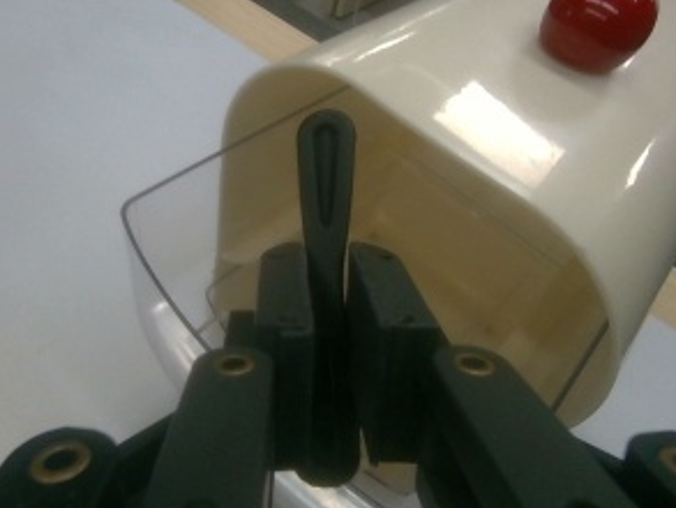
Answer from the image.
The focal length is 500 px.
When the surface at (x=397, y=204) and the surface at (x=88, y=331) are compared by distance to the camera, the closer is the surface at (x=88, y=331).
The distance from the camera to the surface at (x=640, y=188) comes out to 133 millimetres.
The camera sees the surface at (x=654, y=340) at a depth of 381 millimetres.
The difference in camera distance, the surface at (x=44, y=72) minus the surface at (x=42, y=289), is 104 millimetres.
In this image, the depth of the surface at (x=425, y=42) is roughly 146 millimetres.
